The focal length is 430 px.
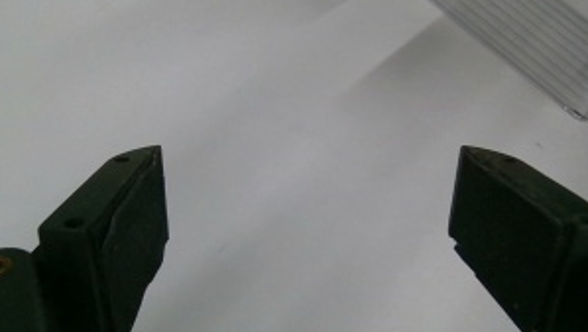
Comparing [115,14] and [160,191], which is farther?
[115,14]

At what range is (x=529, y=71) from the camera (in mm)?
291

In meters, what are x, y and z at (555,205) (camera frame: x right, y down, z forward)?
(0.047, 0.007, 0.077)

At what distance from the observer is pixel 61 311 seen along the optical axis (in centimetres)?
7.1

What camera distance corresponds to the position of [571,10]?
32.8cm

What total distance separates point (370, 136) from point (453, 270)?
8.3cm

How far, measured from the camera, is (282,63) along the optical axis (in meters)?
0.26

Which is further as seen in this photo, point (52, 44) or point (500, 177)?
point (52, 44)

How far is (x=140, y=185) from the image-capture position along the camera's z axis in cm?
8.6

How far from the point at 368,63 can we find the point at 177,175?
0.450 feet

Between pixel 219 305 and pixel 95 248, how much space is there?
0.13 m

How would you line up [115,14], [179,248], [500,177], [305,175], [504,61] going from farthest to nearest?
1. [504,61]
2. [115,14]
3. [305,175]
4. [179,248]
5. [500,177]

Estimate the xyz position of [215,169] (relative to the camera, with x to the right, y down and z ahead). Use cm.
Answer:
(-4.0, 0.2, 21.5)

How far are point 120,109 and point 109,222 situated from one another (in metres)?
0.16

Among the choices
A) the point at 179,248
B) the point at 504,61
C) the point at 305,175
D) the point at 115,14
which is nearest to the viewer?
the point at 179,248

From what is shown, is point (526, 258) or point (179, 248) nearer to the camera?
point (526, 258)

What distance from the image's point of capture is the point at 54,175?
0.648ft

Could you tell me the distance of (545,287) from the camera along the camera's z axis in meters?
0.08

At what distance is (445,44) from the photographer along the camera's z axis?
28.9cm

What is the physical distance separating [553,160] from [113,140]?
0.25 m

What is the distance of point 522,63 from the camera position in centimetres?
29.3

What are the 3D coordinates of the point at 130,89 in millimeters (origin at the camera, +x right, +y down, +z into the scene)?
(-87, -41, 226)

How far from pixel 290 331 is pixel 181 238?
6.5cm
